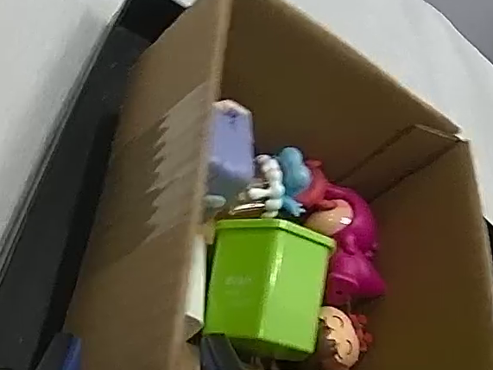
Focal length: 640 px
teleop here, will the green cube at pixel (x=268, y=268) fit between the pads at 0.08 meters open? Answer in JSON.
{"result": true}
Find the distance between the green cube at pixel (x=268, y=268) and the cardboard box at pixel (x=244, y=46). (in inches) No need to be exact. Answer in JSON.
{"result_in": 4}
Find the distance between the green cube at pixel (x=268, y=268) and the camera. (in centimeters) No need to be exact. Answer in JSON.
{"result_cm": 24}
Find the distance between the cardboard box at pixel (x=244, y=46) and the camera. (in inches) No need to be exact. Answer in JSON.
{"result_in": 11}
